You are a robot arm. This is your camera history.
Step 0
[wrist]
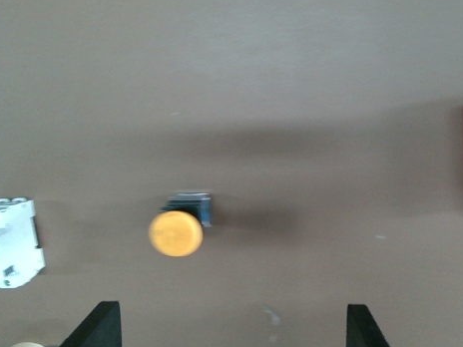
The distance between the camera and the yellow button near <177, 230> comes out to 31 cm.
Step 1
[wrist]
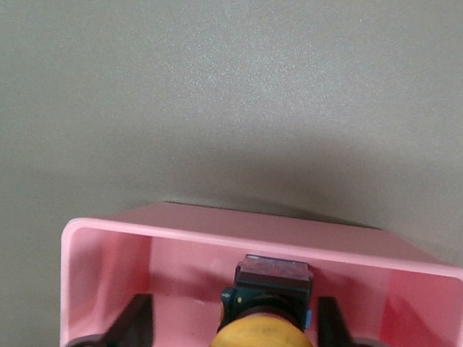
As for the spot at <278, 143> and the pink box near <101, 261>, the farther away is the spot at <278, 143>.
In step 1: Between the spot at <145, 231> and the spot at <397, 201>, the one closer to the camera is the spot at <145, 231>.
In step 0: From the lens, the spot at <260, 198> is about 38 cm away.
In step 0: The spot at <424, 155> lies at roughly 36 cm from the camera.
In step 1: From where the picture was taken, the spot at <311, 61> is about 19 cm away.
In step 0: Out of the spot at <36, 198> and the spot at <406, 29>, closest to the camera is the spot at <406, 29>.
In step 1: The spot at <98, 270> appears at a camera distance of 16 cm.
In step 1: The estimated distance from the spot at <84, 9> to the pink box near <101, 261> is 13 cm.
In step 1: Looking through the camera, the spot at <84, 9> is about 20 cm away.
